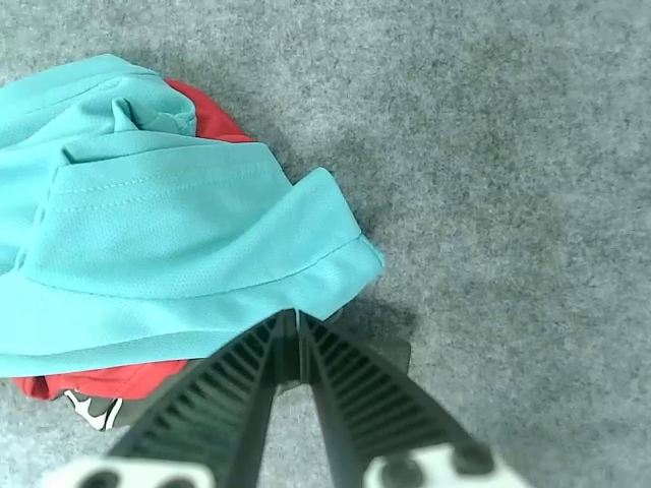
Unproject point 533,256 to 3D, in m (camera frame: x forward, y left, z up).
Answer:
(0.254, -0.116, -0.007)

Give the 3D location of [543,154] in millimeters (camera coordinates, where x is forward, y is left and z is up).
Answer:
(250, -119, 49)

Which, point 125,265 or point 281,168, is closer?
point 125,265

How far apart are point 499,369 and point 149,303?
7.60 inches

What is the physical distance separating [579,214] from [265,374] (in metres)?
0.21

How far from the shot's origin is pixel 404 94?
252mm

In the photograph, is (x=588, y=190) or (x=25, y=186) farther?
(x=588, y=190)

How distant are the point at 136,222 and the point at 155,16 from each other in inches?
5.81

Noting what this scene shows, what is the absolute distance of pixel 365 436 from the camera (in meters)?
0.08

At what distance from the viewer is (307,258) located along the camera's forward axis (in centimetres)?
20.4

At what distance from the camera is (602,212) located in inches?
9.86

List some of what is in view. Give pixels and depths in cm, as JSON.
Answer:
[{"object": "red shirt", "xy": [209, 114], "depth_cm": 23.0}, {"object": "teal shirt", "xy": [154, 245], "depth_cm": 17.6}]

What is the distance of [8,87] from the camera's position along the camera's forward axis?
0.21 metres

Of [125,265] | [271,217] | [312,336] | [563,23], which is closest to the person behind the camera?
[312,336]

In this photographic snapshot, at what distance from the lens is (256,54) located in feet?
0.83

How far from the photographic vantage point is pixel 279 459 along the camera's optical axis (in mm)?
272

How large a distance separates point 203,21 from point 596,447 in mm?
325

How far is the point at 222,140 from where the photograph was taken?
0.22 meters
